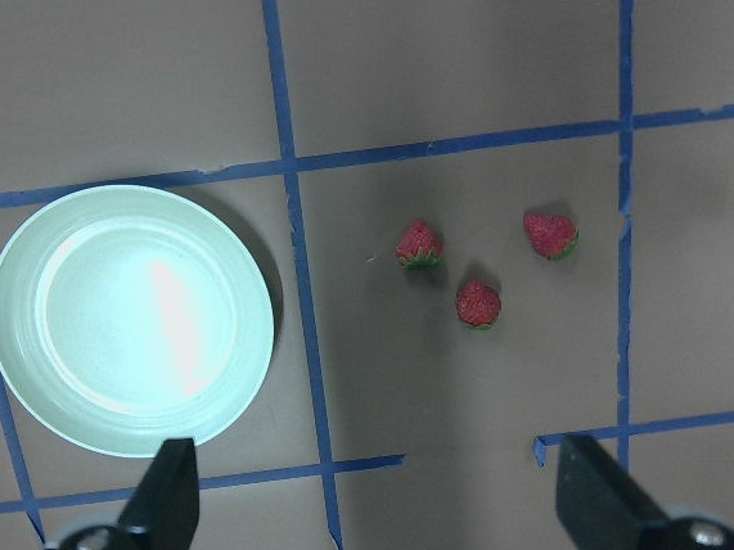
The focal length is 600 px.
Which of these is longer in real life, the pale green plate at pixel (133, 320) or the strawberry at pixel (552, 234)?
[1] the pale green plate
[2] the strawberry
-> [1] the pale green plate
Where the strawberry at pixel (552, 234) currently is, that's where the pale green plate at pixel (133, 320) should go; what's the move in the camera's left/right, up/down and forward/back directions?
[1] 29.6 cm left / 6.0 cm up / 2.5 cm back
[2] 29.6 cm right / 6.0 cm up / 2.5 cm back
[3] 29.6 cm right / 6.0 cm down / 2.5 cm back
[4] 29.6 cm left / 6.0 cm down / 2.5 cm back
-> [2] 29.6 cm right / 6.0 cm up / 2.5 cm back
